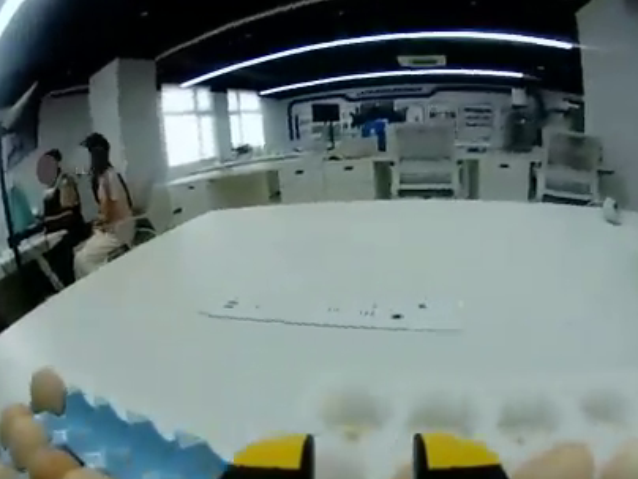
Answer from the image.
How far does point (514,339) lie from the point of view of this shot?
24.6 cm
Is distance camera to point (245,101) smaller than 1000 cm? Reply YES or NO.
YES
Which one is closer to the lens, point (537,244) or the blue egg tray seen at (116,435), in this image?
the blue egg tray seen at (116,435)
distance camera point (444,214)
68.0 cm
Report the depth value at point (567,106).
427.1 cm
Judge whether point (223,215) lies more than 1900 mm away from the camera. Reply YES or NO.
NO
